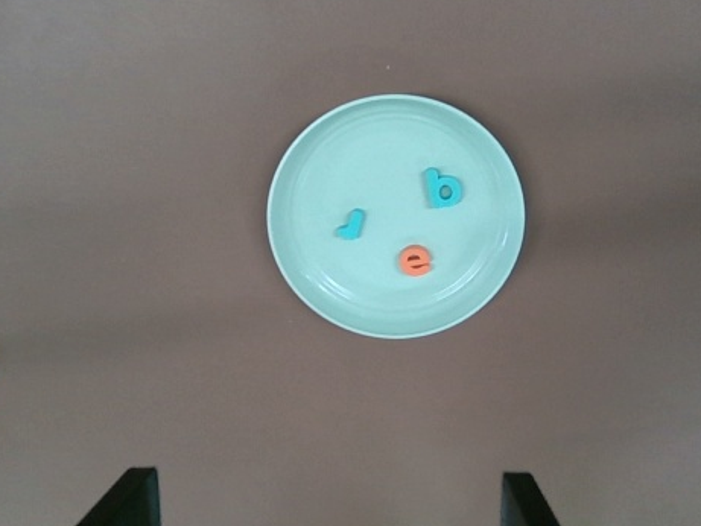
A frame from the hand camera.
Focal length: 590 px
**What's the camera's distance to the spot at pixel x=143, y=99?**
45.8 centimeters.

**Which one is closer to the lens, the spot at pixel x=643, y=67 or the spot at pixel x=157, y=298, in this image?**
The spot at pixel x=643, y=67.

**Determine the distance from the spot at pixel x=536, y=370 to the spot at pixel x=157, y=298.**
34.3 centimeters.

**Does the spot at pixel x=536, y=370 appear deeper in the image than the spot at pixel x=53, y=60? True or false?**
True.

**Tell me how far into the scene the spot at pixel x=292, y=298 sits, measured from the camera.**
51.5 centimeters.

**How far is the spot at pixel x=20, y=55 from where the picture was taken?**
45.2 centimeters.

**Between the spot at pixel x=20, y=55 and the spot at pixel x=292, y=298, how far is it?**
28.0 centimeters.

